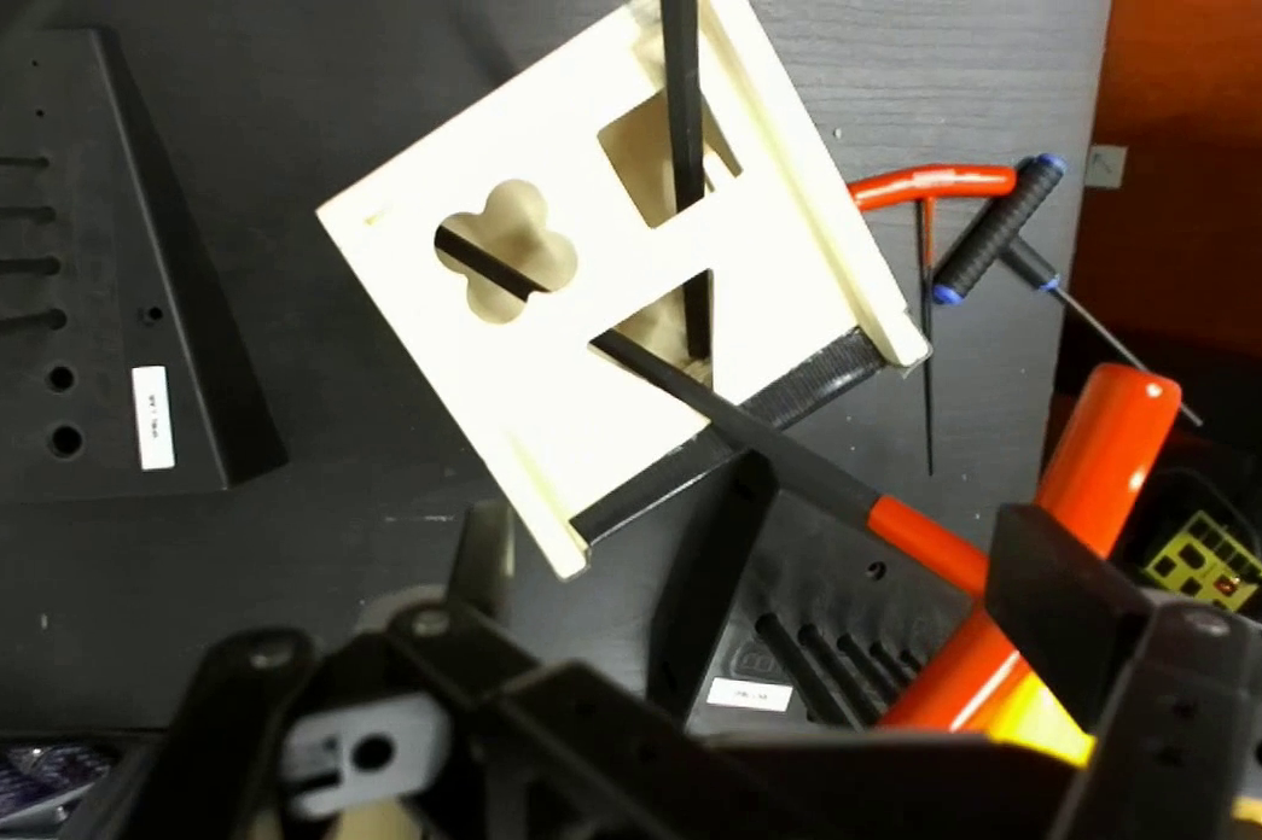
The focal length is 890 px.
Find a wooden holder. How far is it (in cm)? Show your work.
Location: (528, 392)
Edges: (434, 391), (827, 149)
Size in pixels = sqrt((827 - 434)^2 + (391 - 149)^2) = 462 px
Actual size ≈ 13.8 cm
Depth = focal length * actual size / size in pixels = 890 * 13.8 / 462 = 26.6 cm
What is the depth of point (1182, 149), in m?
1.166
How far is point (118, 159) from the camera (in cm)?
35.7
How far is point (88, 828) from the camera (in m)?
0.436
